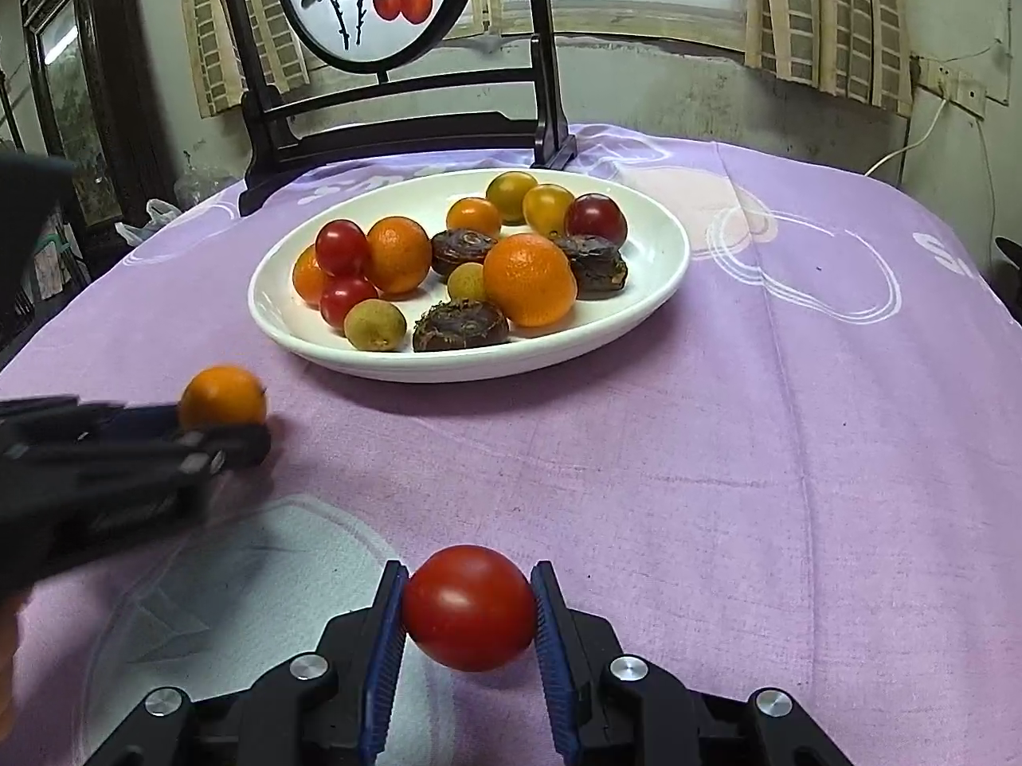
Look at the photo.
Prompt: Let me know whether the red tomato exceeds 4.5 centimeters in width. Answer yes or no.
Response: No.

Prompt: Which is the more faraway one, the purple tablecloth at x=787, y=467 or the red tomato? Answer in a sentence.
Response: From the camera's viewpoint, the farther of the purple tablecloth and the red tomato is the purple tablecloth.

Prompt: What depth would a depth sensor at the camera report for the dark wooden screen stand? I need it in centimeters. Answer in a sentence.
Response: The picture puts the dark wooden screen stand at a depth of 43.6 centimeters.

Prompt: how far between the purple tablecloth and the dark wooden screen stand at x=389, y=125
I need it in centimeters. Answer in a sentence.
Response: The purple tablecloth and the dark wooden screen stand are 49.4 centimeters apart.

